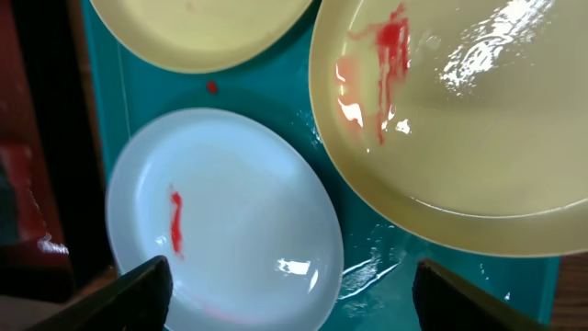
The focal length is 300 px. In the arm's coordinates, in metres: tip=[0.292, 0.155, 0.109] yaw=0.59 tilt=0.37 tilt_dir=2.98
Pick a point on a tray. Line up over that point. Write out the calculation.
Tray: at (141, 91)
Spot straight below the gripper: (336, 188)
Gap right in the picture ≈ -0.152 m
Gap up in the picture ≈ 0.064 m
Picture right, in the arm's axes = (cos(yaw), sin(yaw)) = (cos(0.59), sin(0.59)) = (0.831, 0.556)
Picture up, in the arm's axes = (-sin(yaw), cos(yaw)) = (-0.556, 0.831)
Move = gap right * picture right + gap up * picture up = -0.152 * (0.831, 0.556) + 0.064 * (-0.556, 0.831) = (-0.162, -0.031) m
New position = tip + move = (0.292, 0.155) + (-0.162, -0.031) = (0.130, 0.124) m
Length of the move = sqrt((-0.162)^2 + (-0.031)^2) = 0.165 m
Lined up to begin with (within 0.02 m)? 0.165 >= 0.02, so no
